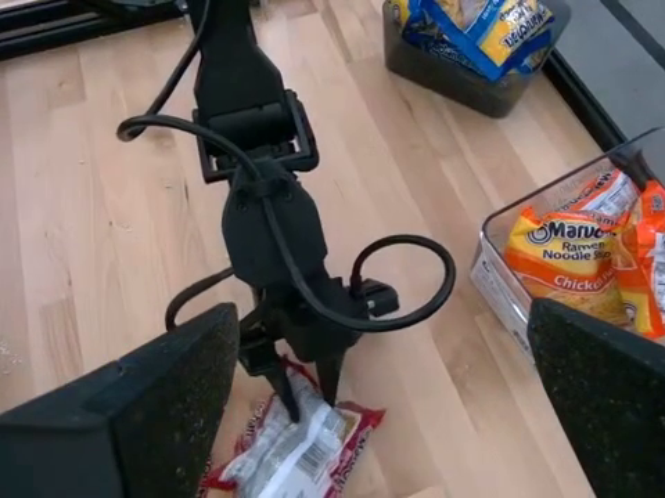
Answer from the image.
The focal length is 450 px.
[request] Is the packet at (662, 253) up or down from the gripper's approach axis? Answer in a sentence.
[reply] To aim directly at the packet at (662, 253), the end effector must shift, in its own frame, down.
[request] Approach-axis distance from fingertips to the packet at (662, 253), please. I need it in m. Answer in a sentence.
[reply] Ignoring sideways offset, the packet at (662, 253) is ahead of the fingertips along the gripper's axis by 0.225 m.
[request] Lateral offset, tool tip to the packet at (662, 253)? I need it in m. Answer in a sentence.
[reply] The lateral offset of the packet at (662, 253) from the gripper fingertips is 0.236 m right.
